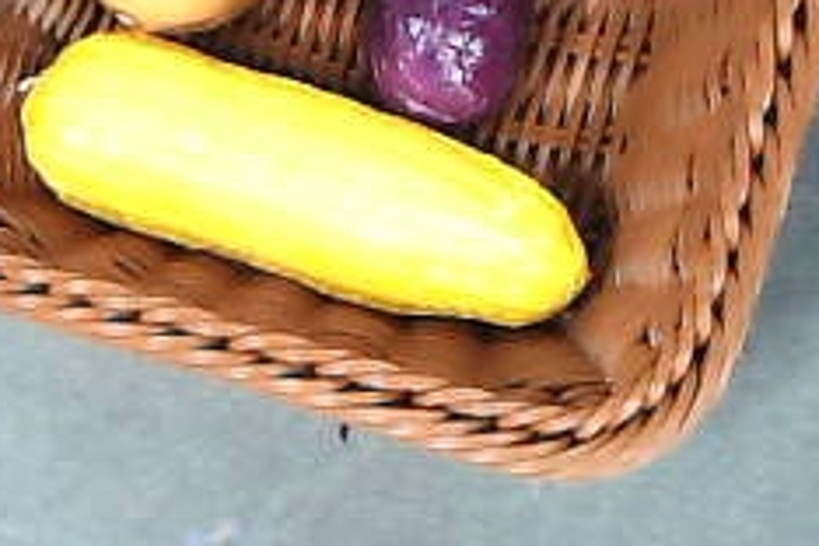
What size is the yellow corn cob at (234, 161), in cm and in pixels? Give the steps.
Actual size: about 13.0 cm
Opposite edges: (28, 93), (586, 279)
Size in pixels = sqrt((586 - 28)^2 + (279 - 93)^2) = 588 px
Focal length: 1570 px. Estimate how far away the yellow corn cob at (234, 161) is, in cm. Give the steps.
Distance = focal length * actual size / size in pixels = 1570 * 13.0 / 588 = 34.7 cm
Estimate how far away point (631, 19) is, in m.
0.374
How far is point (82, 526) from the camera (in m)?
0.392
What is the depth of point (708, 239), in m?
0.310
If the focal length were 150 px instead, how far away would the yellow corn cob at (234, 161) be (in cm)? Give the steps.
Distance = focal length * actual size / size in pixels = 150 * 13.0 / 588 = 3.3 cm
